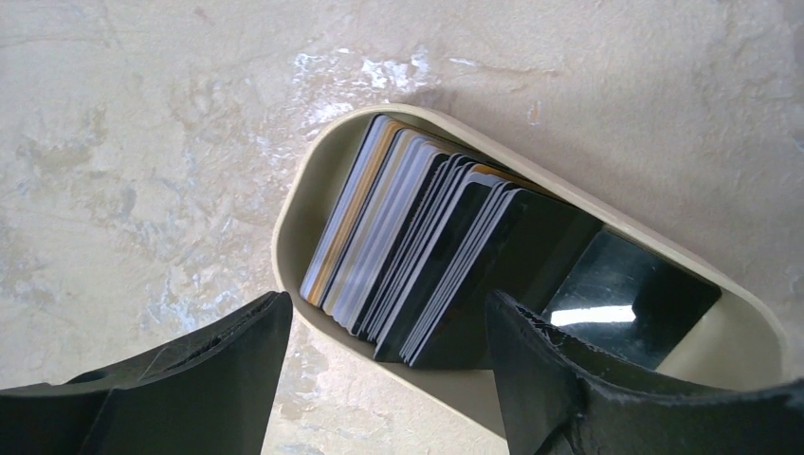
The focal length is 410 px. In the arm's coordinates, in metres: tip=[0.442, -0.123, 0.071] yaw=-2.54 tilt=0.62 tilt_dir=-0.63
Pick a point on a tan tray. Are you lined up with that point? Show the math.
Tan tray: pixel (729, 354)
Where the gripper would land if lowered straight down: (393, 291)
Error right in the picture ≈ 0.134 m
Error up in the picture ≈ -0.028 m
Picture right, in the arm's axes = (cos(yaw), sin(yaw)) = (cos(-2.54), sin(-2.54)) = (-0.824, -0.566)
Picture up, in the arm's axes = (-sin(yaw), cos(yaw)) = (0.566, -0.824)
Move = error right × picture right + error up × picture up = 0.134 × (-0.824, -0.566) + (-0.028) × (0.566, -0.824) = (-0.126, -0.053) m
Target = tip + move = (0.442, -0.123) + (-0.126, -0.053) = (0.316, -0.176) m
Length of the move = √((-0.126)² + (-0.053)²) = 0.137 m
Lined up (within 0.02 m)? 0.137 ≥ 0.02, so no
